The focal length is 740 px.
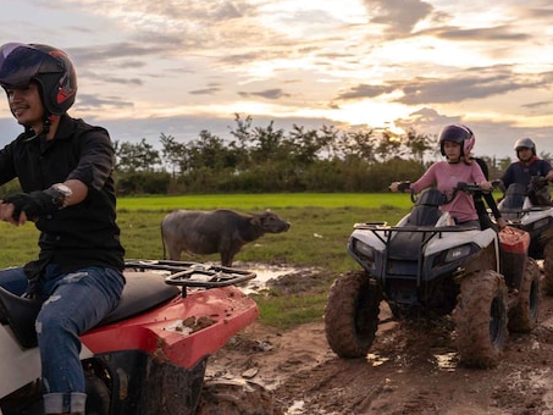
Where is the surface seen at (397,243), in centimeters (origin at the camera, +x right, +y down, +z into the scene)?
(116, 35, 713)

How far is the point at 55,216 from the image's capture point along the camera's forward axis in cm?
333

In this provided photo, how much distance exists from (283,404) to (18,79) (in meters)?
3.52

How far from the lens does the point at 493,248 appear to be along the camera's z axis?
7562mm

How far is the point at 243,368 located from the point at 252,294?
3.85 meters

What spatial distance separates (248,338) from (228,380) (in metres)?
4.10

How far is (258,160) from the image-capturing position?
56.1m

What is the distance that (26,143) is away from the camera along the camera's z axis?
3619 millimetres

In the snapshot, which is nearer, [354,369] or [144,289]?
[144,289]

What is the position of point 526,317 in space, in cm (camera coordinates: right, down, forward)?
(267, 118, 795)

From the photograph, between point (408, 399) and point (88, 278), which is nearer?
point (88, 278)

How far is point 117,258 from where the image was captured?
341cm

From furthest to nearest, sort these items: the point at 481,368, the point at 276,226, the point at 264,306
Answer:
the point at 276,226, the point at 264,306, the point at 481,368

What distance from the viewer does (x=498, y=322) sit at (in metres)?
7.10

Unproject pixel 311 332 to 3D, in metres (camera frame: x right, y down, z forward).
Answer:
(0.39, 1.39, 8.18)

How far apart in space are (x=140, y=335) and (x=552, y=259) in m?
8.21

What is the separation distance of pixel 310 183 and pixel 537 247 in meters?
35.8

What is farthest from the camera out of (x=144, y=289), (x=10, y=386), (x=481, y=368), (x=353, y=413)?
(x=481, y=368)

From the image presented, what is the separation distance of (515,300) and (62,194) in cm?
612

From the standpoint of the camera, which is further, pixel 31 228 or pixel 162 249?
pixel 31 228

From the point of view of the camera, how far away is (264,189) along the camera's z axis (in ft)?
153

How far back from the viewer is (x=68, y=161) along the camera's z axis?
344 centimetres

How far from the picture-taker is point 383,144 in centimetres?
6013
